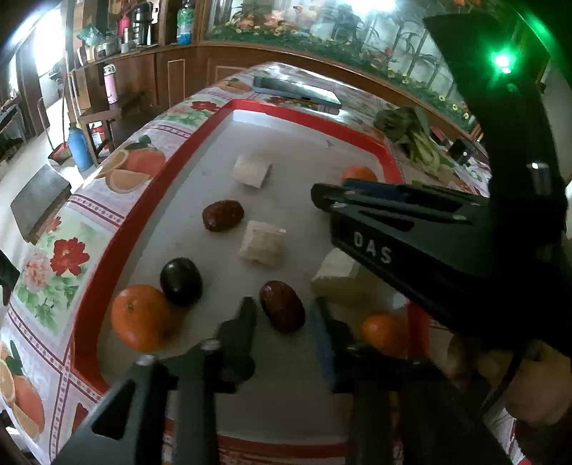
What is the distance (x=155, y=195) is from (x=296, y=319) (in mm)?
126

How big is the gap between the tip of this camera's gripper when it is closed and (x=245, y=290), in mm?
24

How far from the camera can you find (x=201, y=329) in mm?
114

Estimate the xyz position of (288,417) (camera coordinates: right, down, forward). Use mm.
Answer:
(3, 97, 97)

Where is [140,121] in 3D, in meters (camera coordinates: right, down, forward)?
(-0.658, -0.582, 0.737)

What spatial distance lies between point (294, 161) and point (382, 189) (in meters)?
0.104

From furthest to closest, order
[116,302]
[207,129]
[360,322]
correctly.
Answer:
1. [207,129]
2. [360,322]
3. [116,302]

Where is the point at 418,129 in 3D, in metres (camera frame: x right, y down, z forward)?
(0.240, -0.207, 0.293)

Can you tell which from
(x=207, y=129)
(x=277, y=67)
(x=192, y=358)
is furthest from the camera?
(x=277, y=67)

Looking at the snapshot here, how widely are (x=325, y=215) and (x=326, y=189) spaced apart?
37mm

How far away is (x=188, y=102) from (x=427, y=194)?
0.303m

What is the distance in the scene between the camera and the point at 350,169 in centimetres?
18.6

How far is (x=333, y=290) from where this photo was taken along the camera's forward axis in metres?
0.125

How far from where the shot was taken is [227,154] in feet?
0.643

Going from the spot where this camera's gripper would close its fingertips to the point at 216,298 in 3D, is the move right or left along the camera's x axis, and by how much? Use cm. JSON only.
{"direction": "left", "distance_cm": 4.0}

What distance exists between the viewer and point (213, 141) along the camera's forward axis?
201 millimetres

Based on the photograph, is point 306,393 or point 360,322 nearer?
point 306,393

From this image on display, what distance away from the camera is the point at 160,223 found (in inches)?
5.60

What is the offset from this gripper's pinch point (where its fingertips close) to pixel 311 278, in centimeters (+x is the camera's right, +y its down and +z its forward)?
(2.0, -1.3, 1.7)

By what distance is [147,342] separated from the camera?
0.084 metres

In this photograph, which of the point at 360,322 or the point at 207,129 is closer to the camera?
the point at 360,322

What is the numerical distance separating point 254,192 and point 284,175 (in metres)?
0.038

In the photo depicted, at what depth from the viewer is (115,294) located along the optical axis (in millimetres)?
104

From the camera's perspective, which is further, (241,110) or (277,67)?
(277,67)

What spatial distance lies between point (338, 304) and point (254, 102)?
234 millimetres

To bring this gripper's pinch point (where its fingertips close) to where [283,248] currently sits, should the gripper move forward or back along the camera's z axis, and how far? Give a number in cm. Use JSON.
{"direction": "forward", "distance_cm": 2.4}

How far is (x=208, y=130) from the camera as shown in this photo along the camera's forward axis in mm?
188
